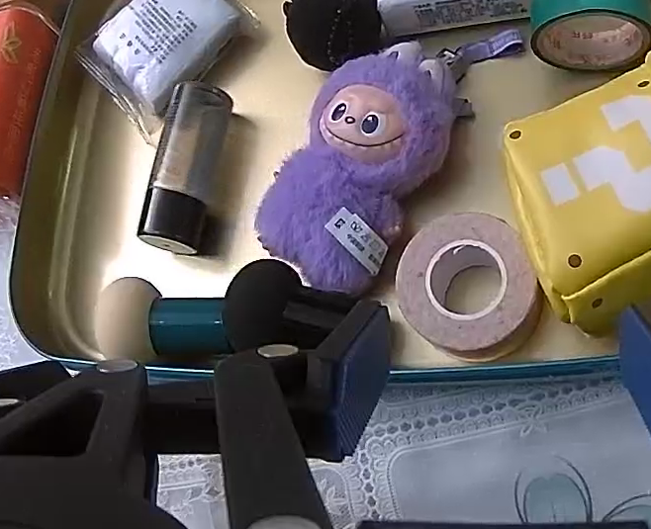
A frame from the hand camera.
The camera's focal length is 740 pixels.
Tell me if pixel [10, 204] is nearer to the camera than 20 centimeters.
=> No.
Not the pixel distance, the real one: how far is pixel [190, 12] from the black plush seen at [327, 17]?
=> 7.6 centimeters.
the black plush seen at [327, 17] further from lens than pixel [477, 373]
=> Yes.
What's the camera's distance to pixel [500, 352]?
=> 25.3 centimeters.
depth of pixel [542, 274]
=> 20.3 centimeters.
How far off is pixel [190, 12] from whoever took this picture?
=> 32.7 centimeters.
